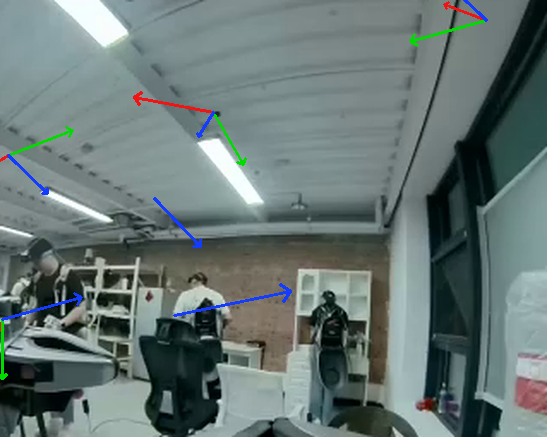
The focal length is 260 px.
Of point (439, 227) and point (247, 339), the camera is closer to point (439, 227).
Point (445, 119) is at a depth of 1.71 m.
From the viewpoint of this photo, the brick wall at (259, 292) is 3.91 m away.
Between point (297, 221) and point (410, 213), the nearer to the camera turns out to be point (410, 213).
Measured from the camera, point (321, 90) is 2.02 m away.
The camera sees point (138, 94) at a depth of 2.08 m.
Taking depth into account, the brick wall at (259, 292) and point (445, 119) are 3.24 m apart.
